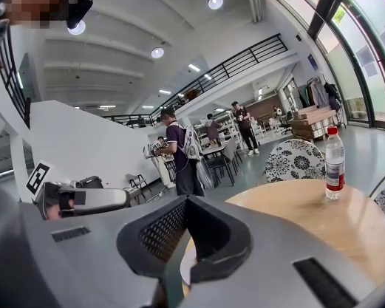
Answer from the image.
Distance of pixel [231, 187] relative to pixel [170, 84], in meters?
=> About 5.042 m.
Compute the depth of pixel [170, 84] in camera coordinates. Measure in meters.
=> About 4.645 m.
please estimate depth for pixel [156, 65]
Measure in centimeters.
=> About 404.4 cm.
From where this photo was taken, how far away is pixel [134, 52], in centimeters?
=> About 309.8 cm.
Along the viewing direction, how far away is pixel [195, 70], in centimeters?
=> About 406.1 cm.
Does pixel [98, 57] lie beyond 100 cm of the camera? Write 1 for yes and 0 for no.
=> 1
